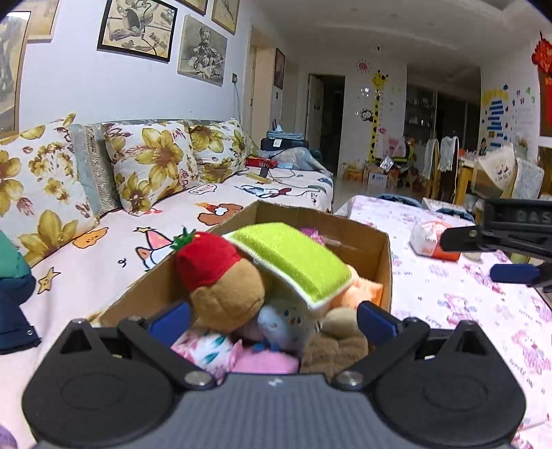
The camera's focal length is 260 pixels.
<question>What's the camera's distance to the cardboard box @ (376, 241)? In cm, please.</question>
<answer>Somewhere near 29.3 centimetres.</answer>
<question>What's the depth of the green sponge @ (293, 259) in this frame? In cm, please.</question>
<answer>It's roughly 19.7 centimetres from the lens.</answer>
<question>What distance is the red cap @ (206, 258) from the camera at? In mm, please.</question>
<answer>I'd say 188 millimetres.</answer>
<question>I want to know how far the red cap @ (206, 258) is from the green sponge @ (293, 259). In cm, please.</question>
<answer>That's roughly 6.6 centimetres.</answer>
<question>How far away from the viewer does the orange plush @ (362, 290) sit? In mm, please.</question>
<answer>It's about 225 millimetres away.</answer>
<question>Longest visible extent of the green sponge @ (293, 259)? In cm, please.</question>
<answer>That's around 9.5 centimetres.</answer>
